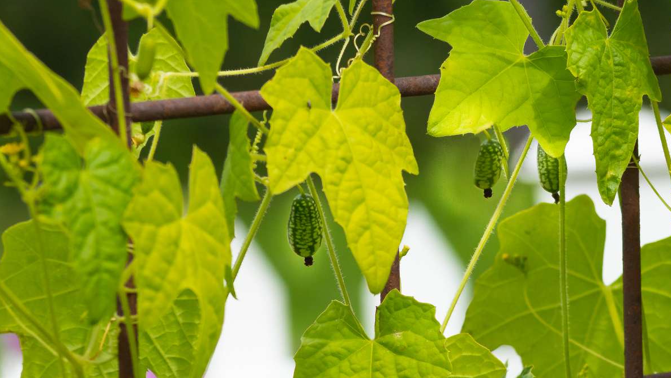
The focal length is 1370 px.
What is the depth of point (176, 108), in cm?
46.7
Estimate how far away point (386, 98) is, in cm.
47.5
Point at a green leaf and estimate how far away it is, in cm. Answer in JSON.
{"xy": [181, 267], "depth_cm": 42.4}
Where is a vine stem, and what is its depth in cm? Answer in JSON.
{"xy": [487, 230], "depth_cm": 55.7}
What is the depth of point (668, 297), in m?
0.66
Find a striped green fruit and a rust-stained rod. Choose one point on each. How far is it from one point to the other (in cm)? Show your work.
Striped green fruit: at (304, 227), depth: about 53.0 cm
Rust-stained rod: at (114, 124), depth: about 45.5 cm
Offset in the image plane: about 6.9 cm
Depth offset = 53.0 - 45.5 = 7.5 cm
Total distance = sqrt(offset in the image plane^2 + depth offset^2) = sqrt(6.9^2 + 7.5^2) = 10.2 cm
